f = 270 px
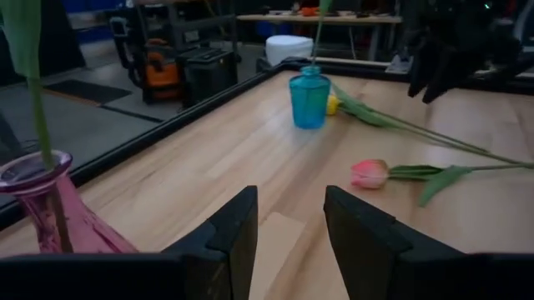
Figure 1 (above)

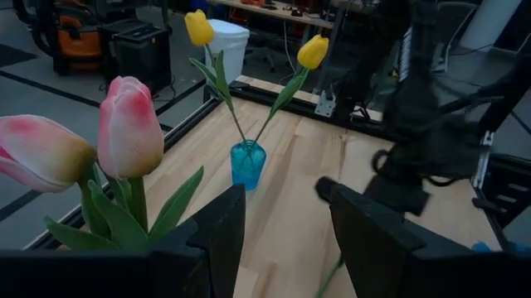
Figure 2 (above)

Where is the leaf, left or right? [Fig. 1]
right

